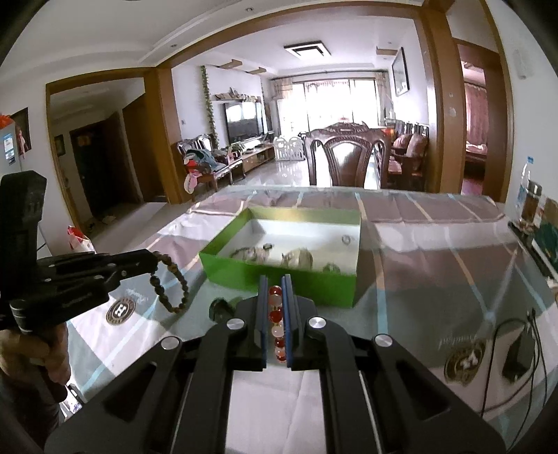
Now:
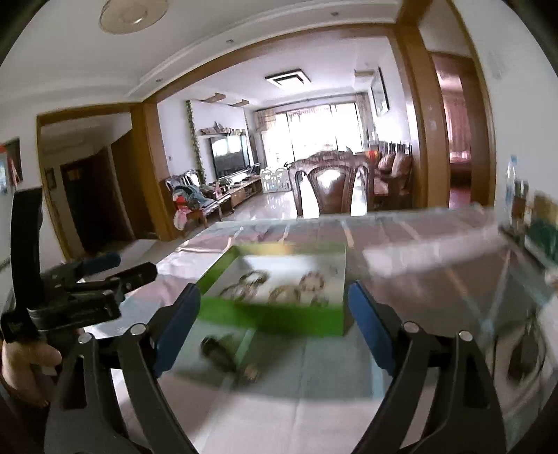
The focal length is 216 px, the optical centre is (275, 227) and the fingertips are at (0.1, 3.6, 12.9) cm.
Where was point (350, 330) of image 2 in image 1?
[360, 301]
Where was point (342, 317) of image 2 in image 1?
[353, 287]
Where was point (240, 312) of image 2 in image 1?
[250, 276]
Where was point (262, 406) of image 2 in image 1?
[269, 372]
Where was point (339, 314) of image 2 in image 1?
[350, 283]
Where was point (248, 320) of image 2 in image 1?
[257, 285]
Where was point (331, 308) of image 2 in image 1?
[343, 277]
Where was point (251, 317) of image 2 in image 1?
[263, 280]
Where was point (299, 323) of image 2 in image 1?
[310, 288]
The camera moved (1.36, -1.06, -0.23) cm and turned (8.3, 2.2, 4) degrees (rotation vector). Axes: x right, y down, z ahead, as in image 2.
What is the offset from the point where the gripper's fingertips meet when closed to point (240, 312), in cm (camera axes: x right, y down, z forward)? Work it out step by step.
Same point in image 1: (250, 276)
Lens distortion: small
Corrected for the turn = (250, 276) rotated by (-8.3, -2.2, -4) degrees = (245, 313)
Parallax in x = 245 − 240 = 5 px, too small to triangulate
Depth by eye ≈ 32.6 cm
Right of the camera ≈ -5.8 cm
Down from the camera ≈ 13.9 cm
From the fingertips = (right, down, depth) − fingertips = (-5.8, 13.9, 32.6) − (0.1, 3.6, 12.9) = (-5.9, 10.3, 19.7) cm
Between the fingers? no
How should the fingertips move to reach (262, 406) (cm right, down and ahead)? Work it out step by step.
Same point in image 1: (269, 372)
Lens distortion: too large to triangulate
Depth by eye ≈ 20.4 cm
Right of the camera ≈ -1.7 cm
Down from the camera ≈ 23.1 cm
From the fingertips = (right, down, depth) − fingertips = (-1.7, 23.1, 20.4) − (0.1, 3.6, 12.9) = (-1.8, 19.5, 7.5) cm
Between the fingers? no
